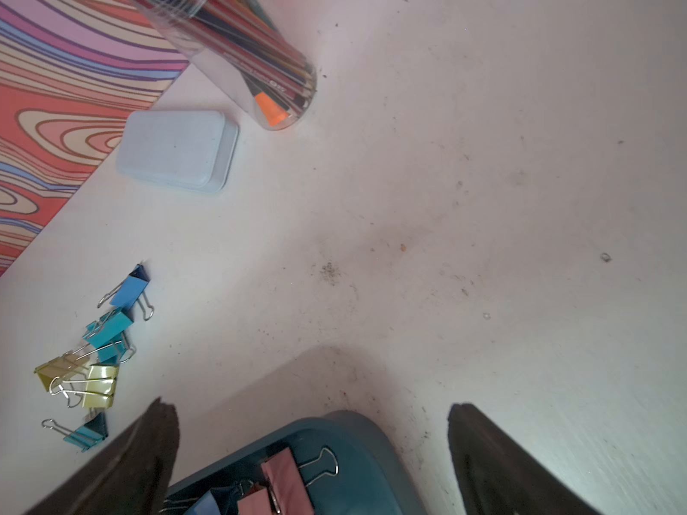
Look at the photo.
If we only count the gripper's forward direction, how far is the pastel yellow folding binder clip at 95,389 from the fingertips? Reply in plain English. Something like 8.1 inches.
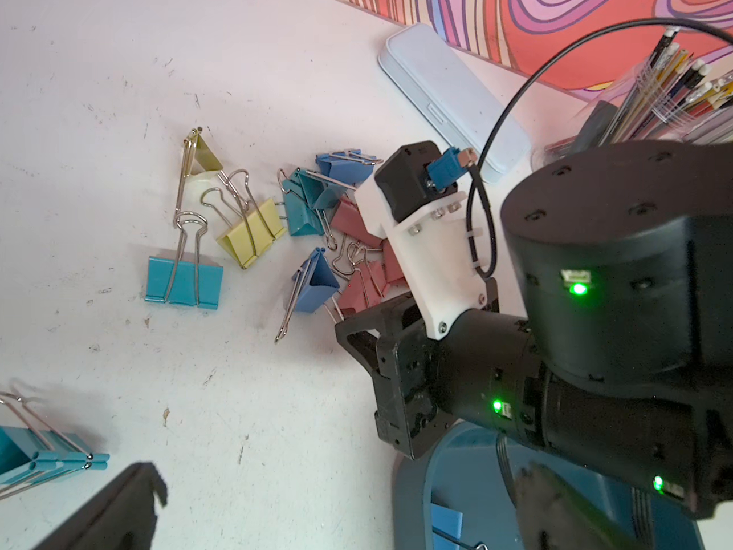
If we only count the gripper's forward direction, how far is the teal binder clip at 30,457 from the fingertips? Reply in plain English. Something like 2.6 inches.
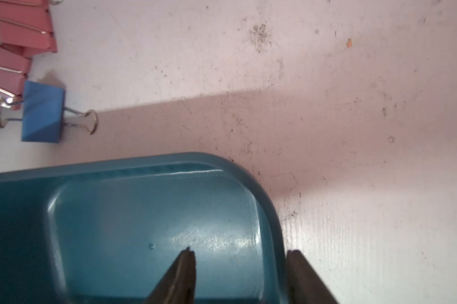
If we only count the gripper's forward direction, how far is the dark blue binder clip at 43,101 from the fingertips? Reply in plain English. Something like 4.6 inches.
